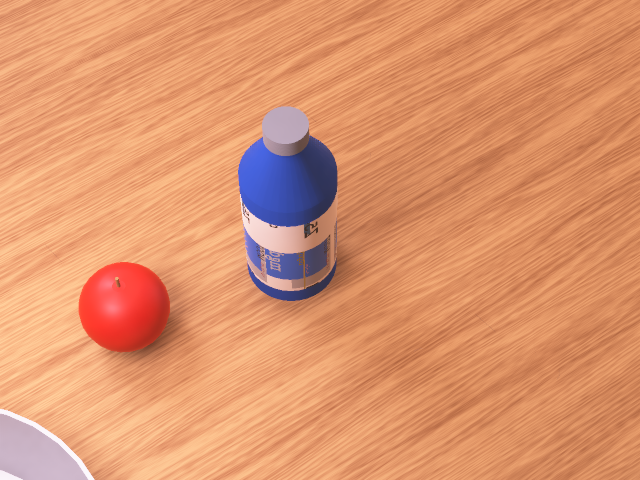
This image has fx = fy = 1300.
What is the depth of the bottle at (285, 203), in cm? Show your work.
Physical size ≈ 6.4 cm
Edge pixels: (241, 203), (336, 203)
Size in pixels = 336 − 241 = 95 px
Depth = focal length × physical size ÷ size in pixels = 1300 × 6.4 ÷ 95 = 87.6 cm
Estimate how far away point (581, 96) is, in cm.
104.8
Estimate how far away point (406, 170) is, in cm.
101.0
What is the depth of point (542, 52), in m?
1.073
